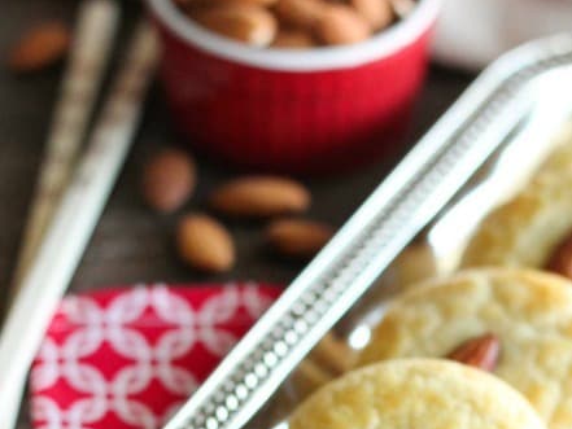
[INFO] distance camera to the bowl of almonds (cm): 53.7
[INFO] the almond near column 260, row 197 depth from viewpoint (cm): 54.4
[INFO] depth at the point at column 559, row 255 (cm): 48.7
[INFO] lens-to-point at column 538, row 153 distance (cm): 54.7
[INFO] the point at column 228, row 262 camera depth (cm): 53.3
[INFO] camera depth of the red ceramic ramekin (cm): 53.6
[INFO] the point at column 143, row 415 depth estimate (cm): 49.1
